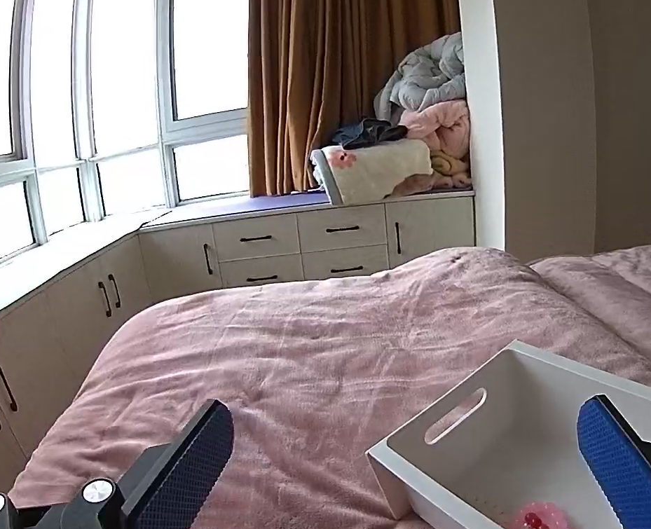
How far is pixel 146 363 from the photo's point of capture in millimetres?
645

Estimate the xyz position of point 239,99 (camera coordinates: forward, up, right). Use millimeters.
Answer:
(2189, 888, -491)

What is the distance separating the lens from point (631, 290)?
26.18 inches

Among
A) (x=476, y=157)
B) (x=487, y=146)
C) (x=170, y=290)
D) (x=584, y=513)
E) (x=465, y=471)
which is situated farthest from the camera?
(x=170, y=290)

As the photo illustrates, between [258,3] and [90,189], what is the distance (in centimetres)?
141.6

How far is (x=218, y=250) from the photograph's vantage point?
69.56 inches

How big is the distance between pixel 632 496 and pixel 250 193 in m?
2.22

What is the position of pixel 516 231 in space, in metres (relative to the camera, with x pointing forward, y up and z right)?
(1.390, 0.120, 0.660)

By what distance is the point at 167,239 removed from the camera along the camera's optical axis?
1757mm

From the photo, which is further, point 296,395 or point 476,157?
point 476,157

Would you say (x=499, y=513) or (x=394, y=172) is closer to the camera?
(x=499, y=513)

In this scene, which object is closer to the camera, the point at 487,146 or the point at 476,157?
the point at 487,146

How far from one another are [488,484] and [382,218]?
1.43m

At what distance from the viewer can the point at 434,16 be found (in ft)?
6.34

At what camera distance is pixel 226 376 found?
0.59 meters

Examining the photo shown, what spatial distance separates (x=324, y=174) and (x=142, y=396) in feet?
4.17

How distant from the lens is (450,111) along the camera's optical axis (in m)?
1.63

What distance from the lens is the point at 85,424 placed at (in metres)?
0.50

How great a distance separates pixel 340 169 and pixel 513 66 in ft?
2.47

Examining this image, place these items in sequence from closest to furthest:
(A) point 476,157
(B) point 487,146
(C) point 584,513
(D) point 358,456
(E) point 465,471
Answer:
1. (C) point 584,513
2. (E) point 465,471
3. (D) point 358,456
4. (B) point 487,146
5. (A) point 476,157

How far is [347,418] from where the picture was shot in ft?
1.55

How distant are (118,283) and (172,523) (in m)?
1.65

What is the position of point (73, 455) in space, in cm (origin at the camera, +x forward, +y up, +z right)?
(43.7, -22.9, -32.9)
